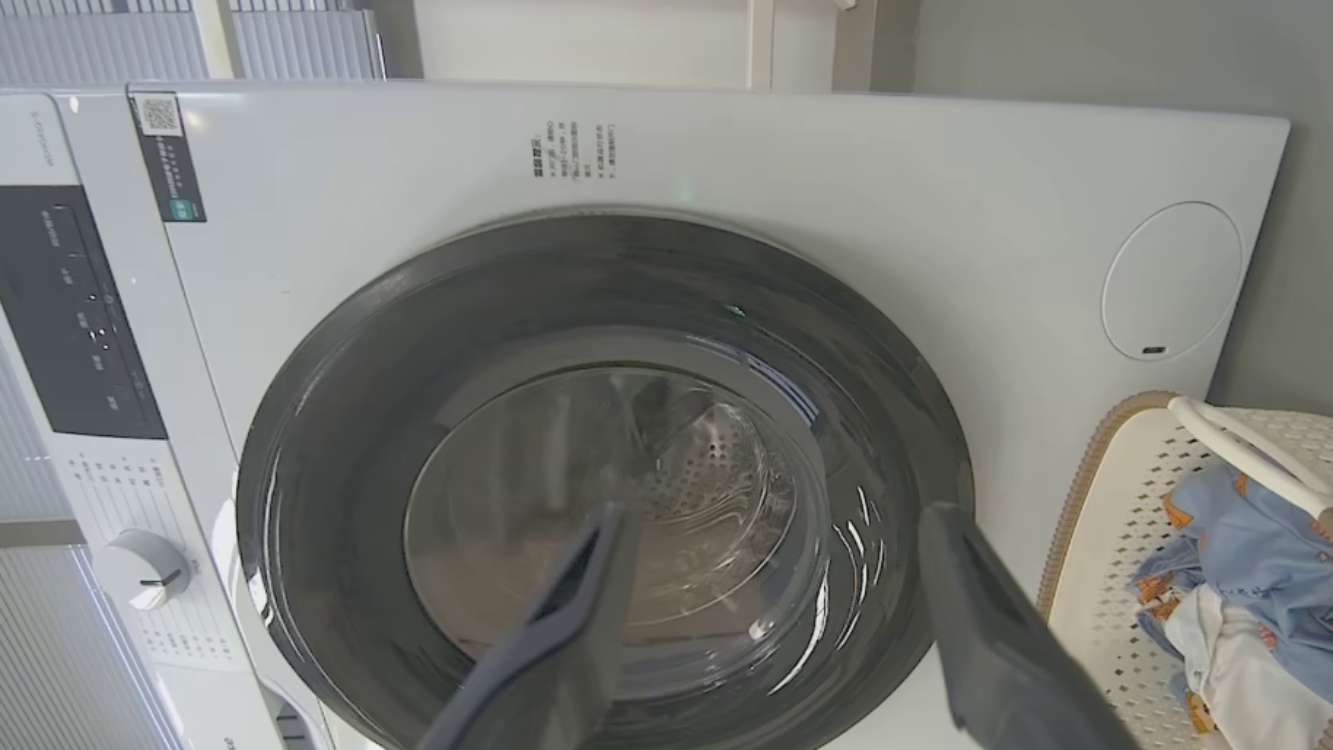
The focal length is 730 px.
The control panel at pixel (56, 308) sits 15.0 inches from the camera.
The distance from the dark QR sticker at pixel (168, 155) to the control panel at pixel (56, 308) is 4.5 inches.
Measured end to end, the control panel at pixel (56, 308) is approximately 5.6 inches.
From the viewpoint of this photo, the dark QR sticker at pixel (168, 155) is 14.0 inches away.
